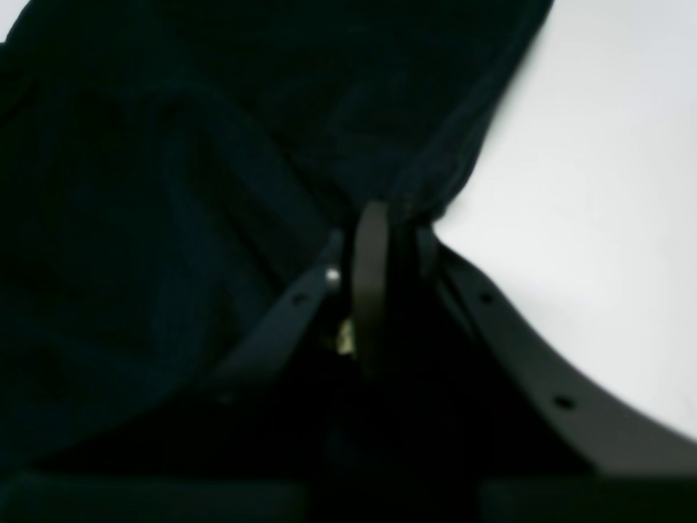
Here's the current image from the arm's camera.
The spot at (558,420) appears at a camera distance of 1.9in.
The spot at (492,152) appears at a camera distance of 5.9in.
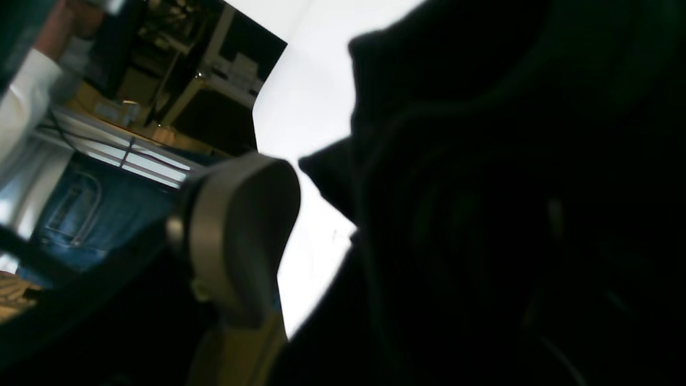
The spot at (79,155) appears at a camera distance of 32.4in.
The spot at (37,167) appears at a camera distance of 30.9in.
